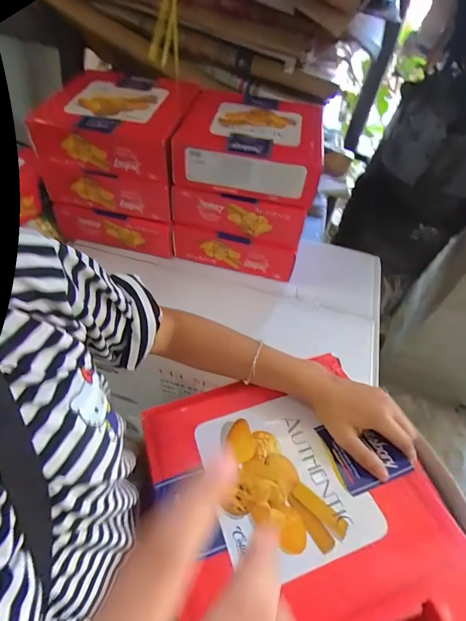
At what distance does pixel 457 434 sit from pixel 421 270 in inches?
28.69

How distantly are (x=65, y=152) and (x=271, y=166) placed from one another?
39.2 cm

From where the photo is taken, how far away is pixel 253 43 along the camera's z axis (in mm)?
788

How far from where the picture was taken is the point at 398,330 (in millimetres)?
1462

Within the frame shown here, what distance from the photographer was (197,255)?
0.821 meters

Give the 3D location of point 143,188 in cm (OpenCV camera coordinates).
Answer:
(-17.7, -24.2, 71.3)

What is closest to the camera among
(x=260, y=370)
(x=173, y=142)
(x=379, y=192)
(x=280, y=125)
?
(x=260, y=370)

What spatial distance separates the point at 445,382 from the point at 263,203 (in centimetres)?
118.8

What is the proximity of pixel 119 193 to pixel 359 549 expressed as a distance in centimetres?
69.4

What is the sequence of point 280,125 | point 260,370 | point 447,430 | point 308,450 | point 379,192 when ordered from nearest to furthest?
point 308,450 → point 260,370 → point 280,125 → point 379,192 → point 447,430

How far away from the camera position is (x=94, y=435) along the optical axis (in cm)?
26.2

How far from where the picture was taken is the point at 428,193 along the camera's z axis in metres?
1.072

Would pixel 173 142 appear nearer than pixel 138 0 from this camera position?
Yes

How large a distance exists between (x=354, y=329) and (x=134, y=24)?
2.671ft

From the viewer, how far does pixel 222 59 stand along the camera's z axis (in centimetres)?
83.0

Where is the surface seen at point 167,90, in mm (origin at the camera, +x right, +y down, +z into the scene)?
(-137, -460, 754)

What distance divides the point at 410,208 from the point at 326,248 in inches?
18.71

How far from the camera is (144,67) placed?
783 mm

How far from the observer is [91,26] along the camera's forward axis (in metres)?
0.784

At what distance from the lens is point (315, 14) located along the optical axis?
63.6 cm

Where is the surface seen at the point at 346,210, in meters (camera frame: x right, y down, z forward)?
(0.435, -0.383, 1.386)

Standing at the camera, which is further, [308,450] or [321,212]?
[321,212]

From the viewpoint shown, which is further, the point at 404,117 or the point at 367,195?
the point at 367,195
